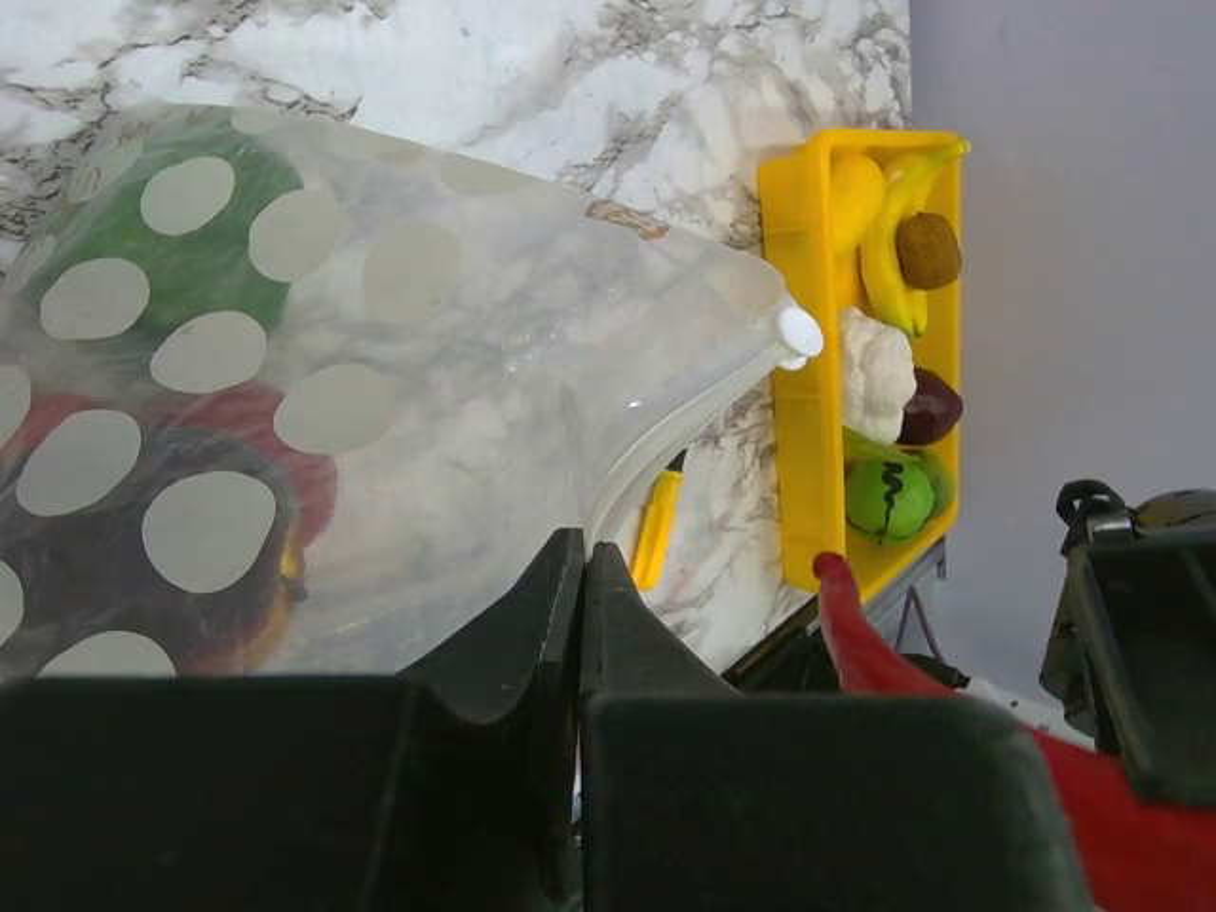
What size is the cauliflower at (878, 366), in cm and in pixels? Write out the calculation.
Real span ~ 9.3 cm
Endpoints: (877, 322), (882, 442)
Apparent span = sqrt((882 - 877)**2 + (442 - 322)**2) = 120 px
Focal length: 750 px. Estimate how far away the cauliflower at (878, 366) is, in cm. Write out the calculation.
Depth = focal length * real span / apparent span = 750 * 9.3 / 120 = 58.1 cm
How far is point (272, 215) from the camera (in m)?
0.180
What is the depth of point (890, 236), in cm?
64.3
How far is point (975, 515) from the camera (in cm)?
84.5
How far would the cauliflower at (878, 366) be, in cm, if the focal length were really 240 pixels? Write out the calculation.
Depth = focal length * real span / apparent span = 240 * 9.3 / 120 = 18.6 cm
